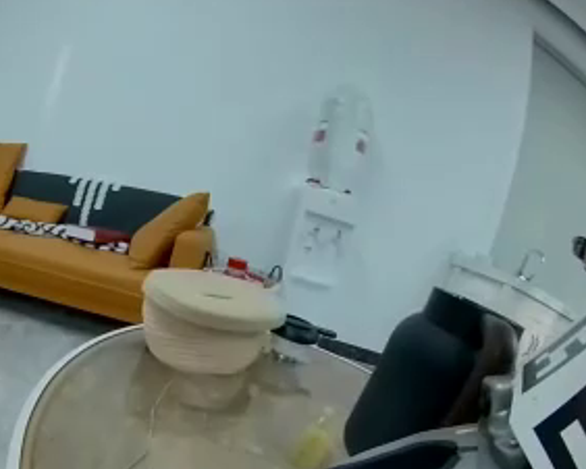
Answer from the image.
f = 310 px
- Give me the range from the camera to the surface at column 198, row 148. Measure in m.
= 1.68
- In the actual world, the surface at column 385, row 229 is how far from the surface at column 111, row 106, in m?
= 1.66
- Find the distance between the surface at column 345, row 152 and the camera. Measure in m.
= 1.56
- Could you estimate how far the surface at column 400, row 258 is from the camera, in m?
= 1.90
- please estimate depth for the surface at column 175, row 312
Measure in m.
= 0.33
